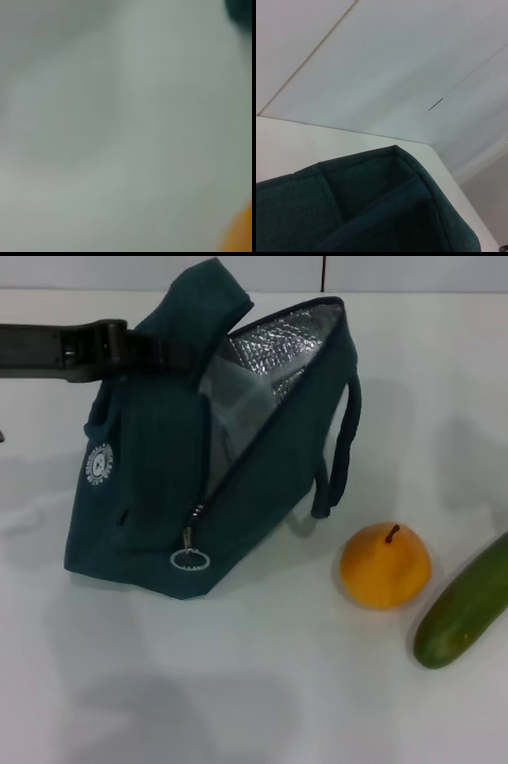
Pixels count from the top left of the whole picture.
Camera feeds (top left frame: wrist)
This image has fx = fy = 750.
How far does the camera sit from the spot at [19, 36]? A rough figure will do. 46 centimetres
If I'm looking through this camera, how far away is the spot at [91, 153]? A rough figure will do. 40 centimetres
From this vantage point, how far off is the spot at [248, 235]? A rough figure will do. 30 centimetres
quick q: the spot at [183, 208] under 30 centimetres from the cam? No
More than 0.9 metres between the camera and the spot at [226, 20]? No
